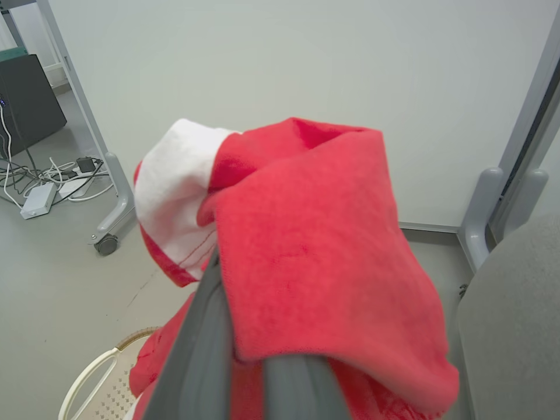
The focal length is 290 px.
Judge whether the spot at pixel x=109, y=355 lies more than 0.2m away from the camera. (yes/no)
yes

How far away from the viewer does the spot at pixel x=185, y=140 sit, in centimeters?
Depth: 9.0cm.

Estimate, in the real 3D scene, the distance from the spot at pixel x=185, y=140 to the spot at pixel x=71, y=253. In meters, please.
Just about 0.949m.

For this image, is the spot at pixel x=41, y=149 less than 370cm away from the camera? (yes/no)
yes

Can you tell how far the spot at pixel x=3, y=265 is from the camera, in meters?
Somewhere near 0.769m.

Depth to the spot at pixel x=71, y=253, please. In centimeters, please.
Looks like 80.2cm.

